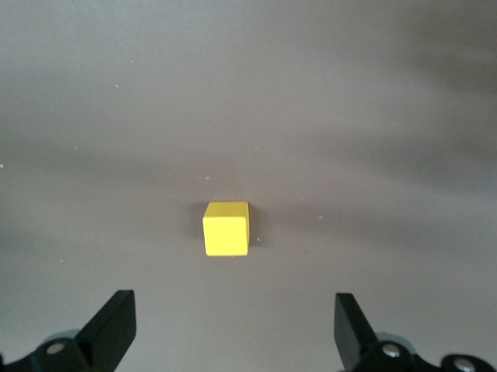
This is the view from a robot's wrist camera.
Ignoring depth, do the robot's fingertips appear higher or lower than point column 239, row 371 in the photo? Higher.
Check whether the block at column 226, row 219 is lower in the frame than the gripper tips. No.
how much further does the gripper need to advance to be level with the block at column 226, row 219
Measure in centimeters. Around 22.4 cm.
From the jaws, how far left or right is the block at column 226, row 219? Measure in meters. 0.026 m to the left.
